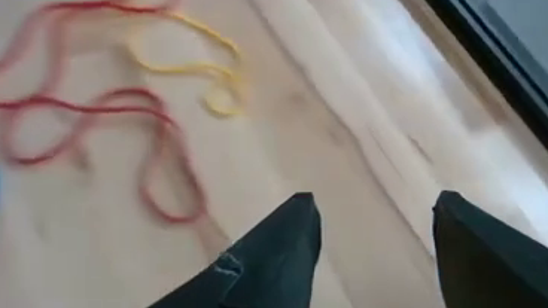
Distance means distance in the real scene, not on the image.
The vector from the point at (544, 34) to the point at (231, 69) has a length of 67.4 inches.
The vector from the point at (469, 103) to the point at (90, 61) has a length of 9.9 inches.
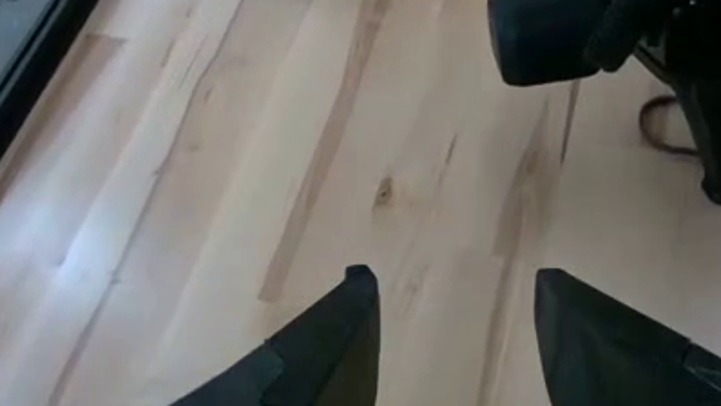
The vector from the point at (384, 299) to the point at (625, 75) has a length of 6.4 inches.
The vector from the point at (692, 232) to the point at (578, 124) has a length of 2.9 inches.
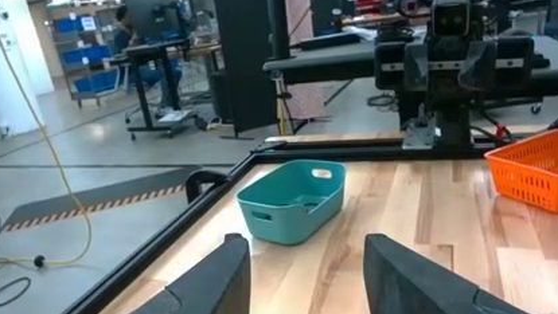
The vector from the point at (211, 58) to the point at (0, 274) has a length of 125.8 inches.
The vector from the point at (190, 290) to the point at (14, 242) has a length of 126.7 inches.
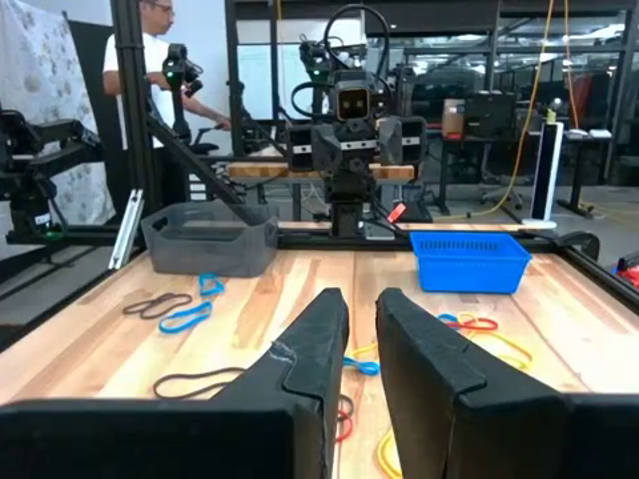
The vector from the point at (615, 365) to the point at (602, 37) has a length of 195.5 inches.
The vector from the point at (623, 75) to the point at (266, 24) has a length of 140.0 inches.
